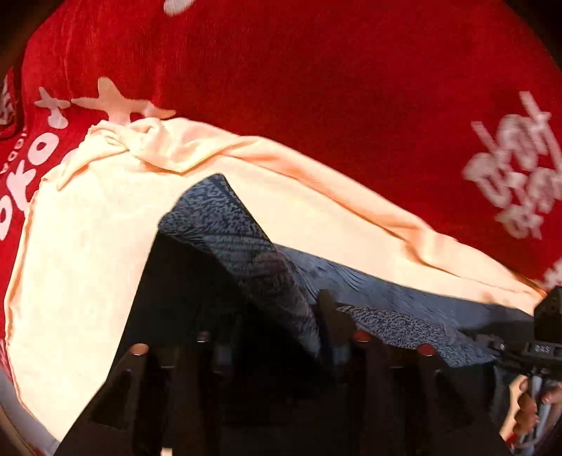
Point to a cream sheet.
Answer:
(88, 245)

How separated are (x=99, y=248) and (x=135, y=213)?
0.045m

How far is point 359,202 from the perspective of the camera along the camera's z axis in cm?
18.3

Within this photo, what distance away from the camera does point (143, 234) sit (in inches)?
5.55

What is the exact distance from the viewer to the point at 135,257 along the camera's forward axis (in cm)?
13.6

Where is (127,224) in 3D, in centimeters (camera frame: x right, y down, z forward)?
(-12.2, -1.1, 14.0)

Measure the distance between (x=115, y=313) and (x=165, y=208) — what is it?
0.305 feet

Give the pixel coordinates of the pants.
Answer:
[242, 242]

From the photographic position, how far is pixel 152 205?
0.485 ft

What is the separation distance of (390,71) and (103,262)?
26.3 cm

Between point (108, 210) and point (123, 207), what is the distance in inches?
0.67

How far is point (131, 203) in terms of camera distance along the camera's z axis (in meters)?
0.144

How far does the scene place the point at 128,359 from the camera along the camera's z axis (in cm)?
5.8

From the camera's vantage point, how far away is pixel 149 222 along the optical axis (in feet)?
0.472

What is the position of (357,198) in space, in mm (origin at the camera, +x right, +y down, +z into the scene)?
(69, -36, 183)

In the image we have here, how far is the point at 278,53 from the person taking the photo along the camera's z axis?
0.115 metres
